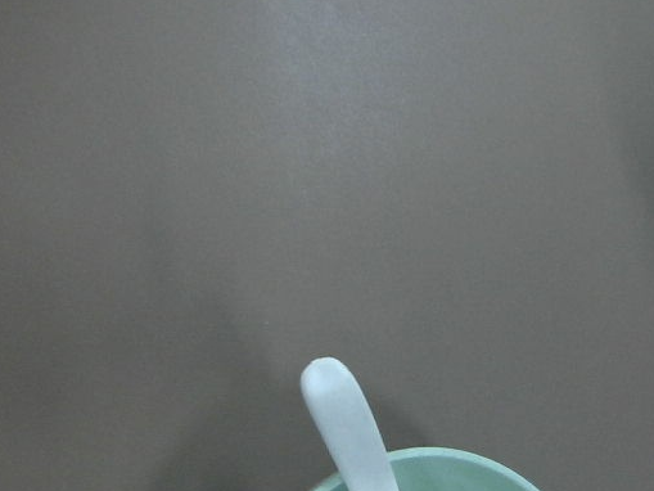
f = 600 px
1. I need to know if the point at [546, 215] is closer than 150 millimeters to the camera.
no
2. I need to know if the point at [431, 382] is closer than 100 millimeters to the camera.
no
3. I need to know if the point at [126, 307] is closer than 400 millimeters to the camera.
yes
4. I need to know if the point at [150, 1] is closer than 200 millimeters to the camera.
no
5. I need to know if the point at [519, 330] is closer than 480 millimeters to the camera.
yes
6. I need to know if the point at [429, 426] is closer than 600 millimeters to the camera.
yes
